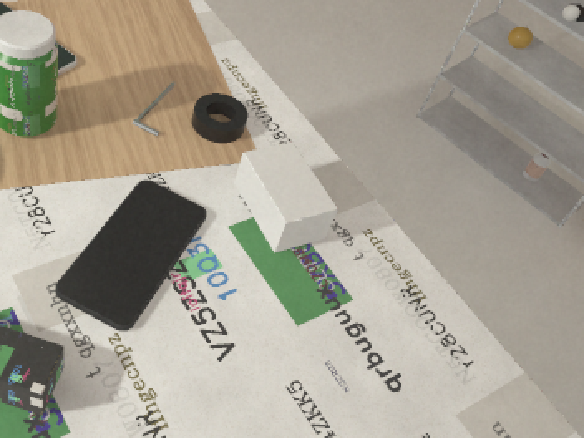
Operator: Let me know whether the box at (284, 196) is farther from the camera than 1400 mm. Answer yes or no.
Robot: no
Operator: i need the depth for the jar at (24, 72)
Tell me briefly.
Robot: Around 648 mm.
Operator: Give me the depth of the phone at (131, 256). Tell me briefly.
Robot: 653 mm, roughly.
Operator: hey which is further back, point (448, 110) or point (7, 38)
Tell me briefly.
Robot: Farther: point (448, 110)
Operator: Need the closer of point (249, 204) and point (143, 302) to the camera. Tell me briefly.
Robot: Closer: point (143, 302)
